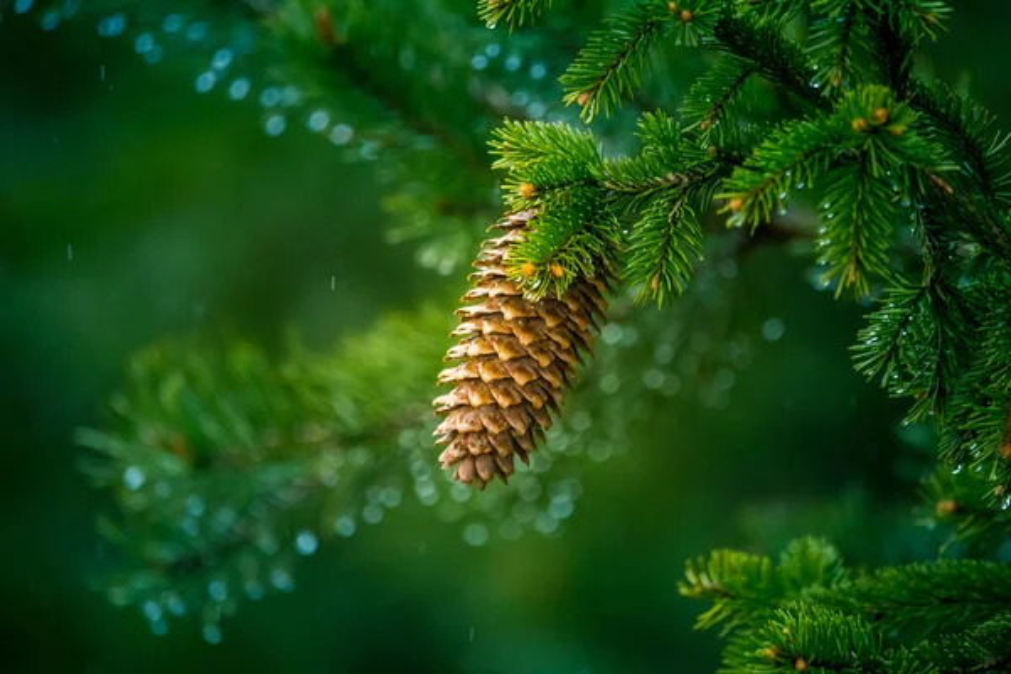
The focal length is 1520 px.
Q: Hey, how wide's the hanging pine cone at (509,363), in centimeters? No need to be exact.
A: About 5cm across.
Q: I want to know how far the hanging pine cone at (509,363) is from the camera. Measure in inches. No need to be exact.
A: The camera is 23in from the hanging pine cone at (509,363).
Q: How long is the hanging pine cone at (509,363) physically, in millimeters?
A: I'd put the hanging pine cone at (509,363) at 105mm.
